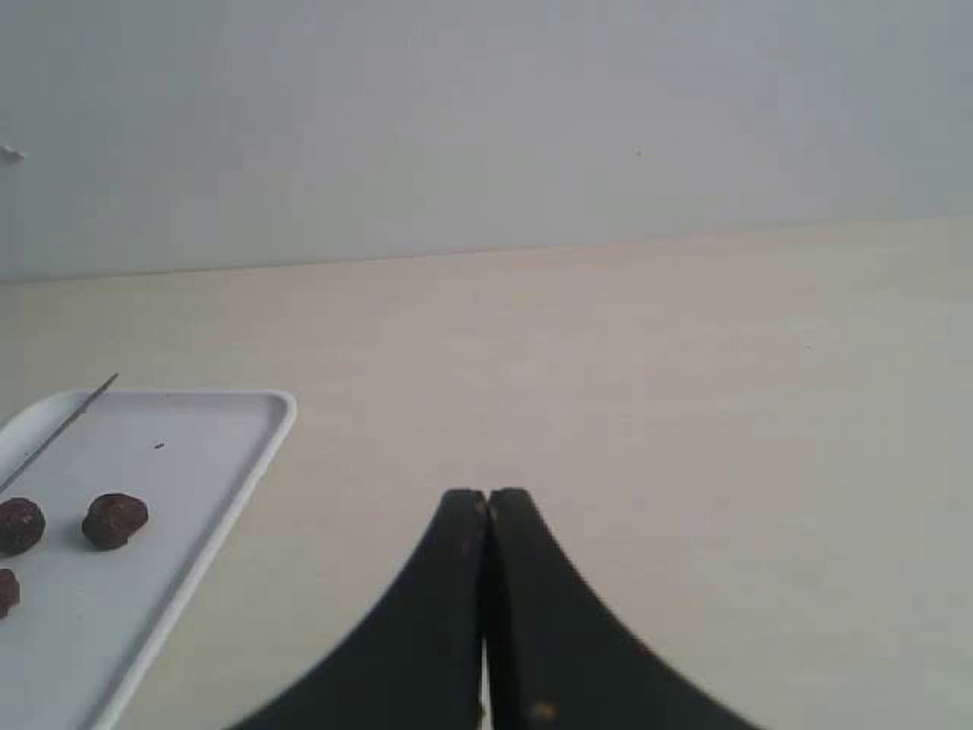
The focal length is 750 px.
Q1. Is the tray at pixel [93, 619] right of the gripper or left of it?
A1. Left

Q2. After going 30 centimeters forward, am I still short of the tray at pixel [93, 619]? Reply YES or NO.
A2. NO

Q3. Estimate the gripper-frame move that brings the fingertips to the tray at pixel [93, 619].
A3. 18.2 centimeters left; 18.0 centimeters down; 18.9 centimeters forward

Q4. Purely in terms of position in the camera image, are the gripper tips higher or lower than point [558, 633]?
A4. Higher

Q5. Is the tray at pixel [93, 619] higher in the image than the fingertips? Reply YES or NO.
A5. NO

